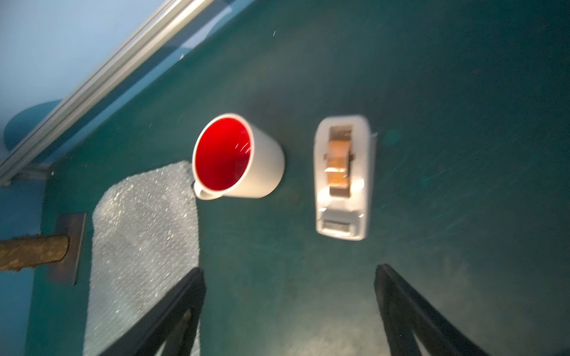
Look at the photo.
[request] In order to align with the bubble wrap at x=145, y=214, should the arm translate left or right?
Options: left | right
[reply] left
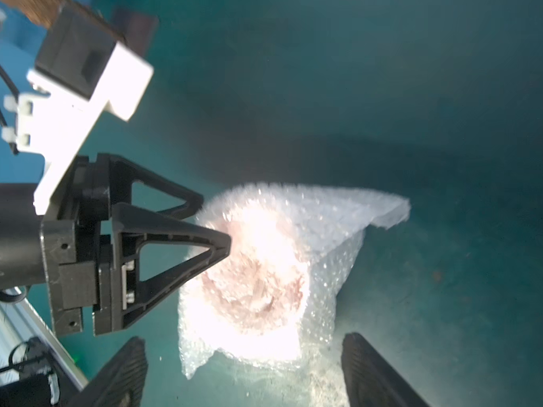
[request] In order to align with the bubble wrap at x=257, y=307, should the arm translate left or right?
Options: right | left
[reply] right
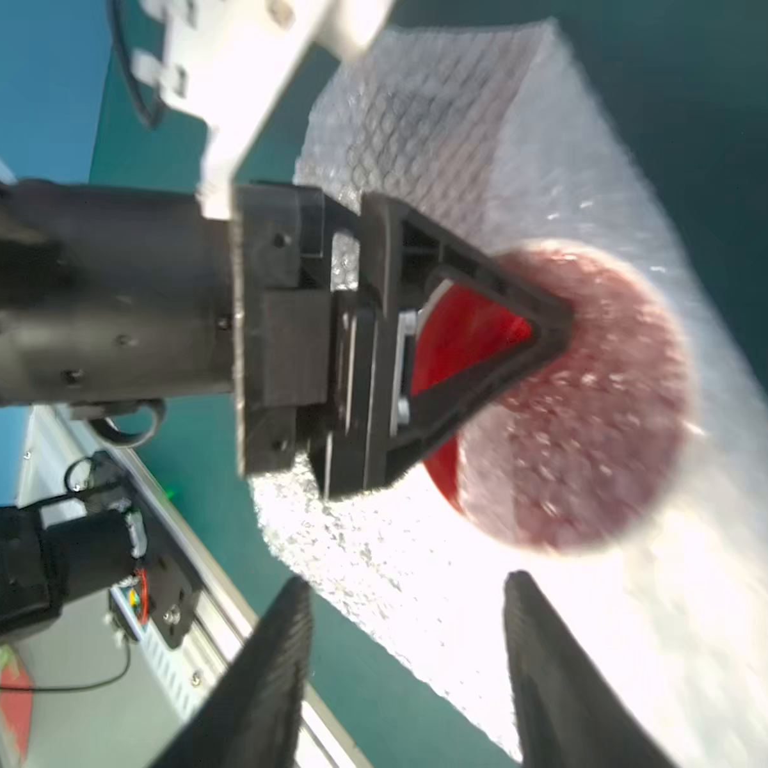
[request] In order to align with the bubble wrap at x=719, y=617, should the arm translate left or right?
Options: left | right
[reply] right
